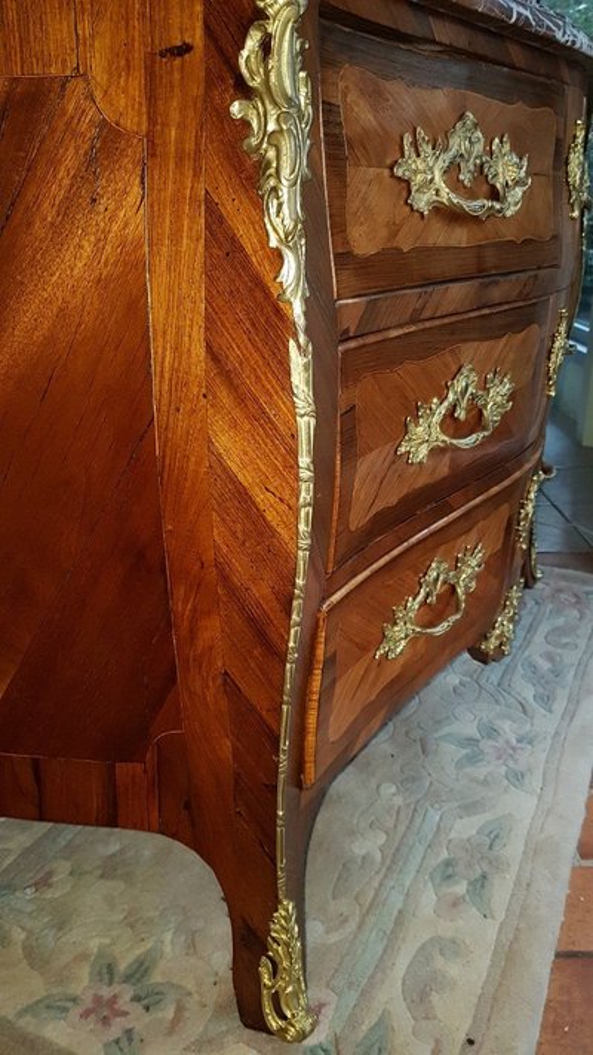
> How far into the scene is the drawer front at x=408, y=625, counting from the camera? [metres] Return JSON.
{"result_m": 1.57}
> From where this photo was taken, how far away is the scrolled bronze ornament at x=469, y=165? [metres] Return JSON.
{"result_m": 1.44}
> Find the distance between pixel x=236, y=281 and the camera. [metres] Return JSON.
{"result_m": 1.20}
